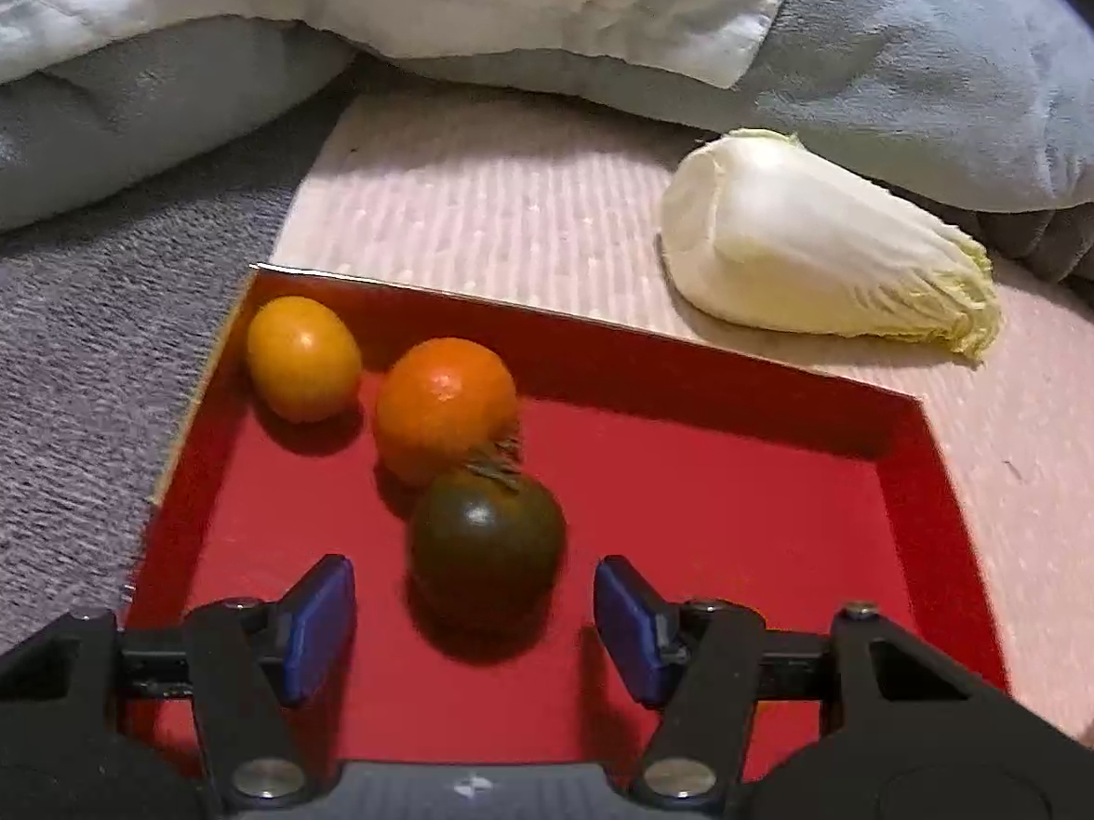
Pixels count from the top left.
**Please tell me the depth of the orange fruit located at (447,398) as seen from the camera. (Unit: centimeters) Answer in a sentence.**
The distance between the lens and the orange fruit located at (447,398) is 17.4 cm.

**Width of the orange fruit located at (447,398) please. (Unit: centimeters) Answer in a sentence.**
A gripper closing on the orange fruit located at (447,398) needs an opening of about 3.9 cm.

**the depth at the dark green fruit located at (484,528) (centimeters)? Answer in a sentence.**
The dark green fruit located at (484,528) has a depth from the camera of 15.4 cm.

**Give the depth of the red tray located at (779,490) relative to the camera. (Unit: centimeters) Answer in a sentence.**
The red tray located at (779,490) appears at a camera distance of 22.4 cm.

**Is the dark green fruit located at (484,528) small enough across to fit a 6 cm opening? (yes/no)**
yes

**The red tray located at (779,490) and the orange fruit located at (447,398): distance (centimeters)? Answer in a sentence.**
Taking depth into account, the red tray located at (779,490) and the orange fruit located at (447,398) are 12.7 cm apart.

